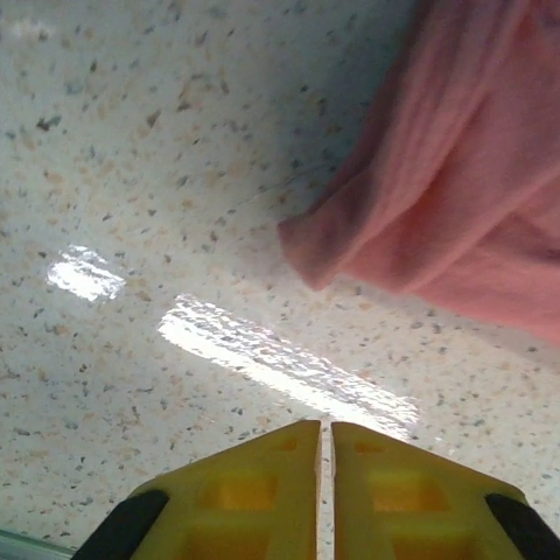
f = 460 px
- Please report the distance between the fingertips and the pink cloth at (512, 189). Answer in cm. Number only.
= 6.6
